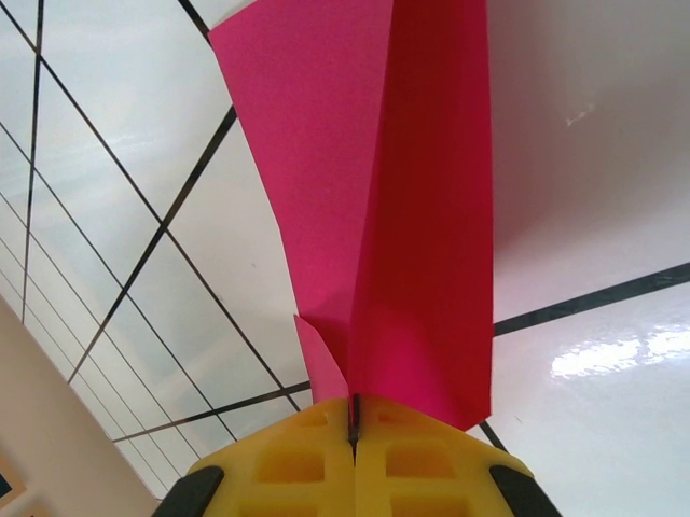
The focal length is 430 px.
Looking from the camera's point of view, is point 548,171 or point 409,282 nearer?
point 548,171

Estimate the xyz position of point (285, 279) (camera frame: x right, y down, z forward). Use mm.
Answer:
(-23, 6, 167)

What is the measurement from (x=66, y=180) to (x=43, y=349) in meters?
0.436

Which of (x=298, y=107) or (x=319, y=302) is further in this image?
(x=319, y=302)

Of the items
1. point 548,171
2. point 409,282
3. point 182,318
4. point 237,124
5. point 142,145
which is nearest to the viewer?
point 548,171

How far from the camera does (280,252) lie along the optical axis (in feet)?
0.526

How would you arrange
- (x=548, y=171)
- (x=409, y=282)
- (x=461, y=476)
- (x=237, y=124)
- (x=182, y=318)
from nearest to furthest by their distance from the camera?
1. (x=461, y=476)
2. (x=548, y=171)
3. (x=409, y=282)
4. (x=237, y=124)
5. (x=182, y=318)

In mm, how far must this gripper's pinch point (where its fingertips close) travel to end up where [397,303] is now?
39

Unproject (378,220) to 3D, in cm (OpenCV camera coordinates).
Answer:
(0.9, -1.2, 11.5)

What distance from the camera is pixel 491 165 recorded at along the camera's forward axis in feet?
0.309

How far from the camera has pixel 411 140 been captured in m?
0.099

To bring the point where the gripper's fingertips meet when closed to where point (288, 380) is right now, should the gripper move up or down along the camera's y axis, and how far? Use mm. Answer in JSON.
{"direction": "down", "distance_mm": 22}

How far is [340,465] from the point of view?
0.064m

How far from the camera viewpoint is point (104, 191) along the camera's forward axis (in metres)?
0.226

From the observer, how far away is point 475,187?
0.320ft

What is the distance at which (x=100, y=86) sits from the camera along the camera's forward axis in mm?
180

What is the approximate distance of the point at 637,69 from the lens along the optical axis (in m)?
0.075

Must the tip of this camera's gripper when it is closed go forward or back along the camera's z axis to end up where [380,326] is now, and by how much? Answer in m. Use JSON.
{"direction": "forward", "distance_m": 0.035}

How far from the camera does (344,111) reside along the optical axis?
0.111 metres

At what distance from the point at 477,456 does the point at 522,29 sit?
78 millimetres

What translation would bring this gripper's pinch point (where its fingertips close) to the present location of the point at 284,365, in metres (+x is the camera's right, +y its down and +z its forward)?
(-0.030, 0.013, 0.106)

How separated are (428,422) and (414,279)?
0.047 meters

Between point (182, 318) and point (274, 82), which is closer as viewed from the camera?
point (274, 82)

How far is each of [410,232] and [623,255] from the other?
48mm

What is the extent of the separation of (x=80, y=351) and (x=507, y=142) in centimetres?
48.3

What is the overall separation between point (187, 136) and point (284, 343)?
0.310ft

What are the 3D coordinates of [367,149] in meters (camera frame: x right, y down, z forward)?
(0.006, -0.030, 0.112)
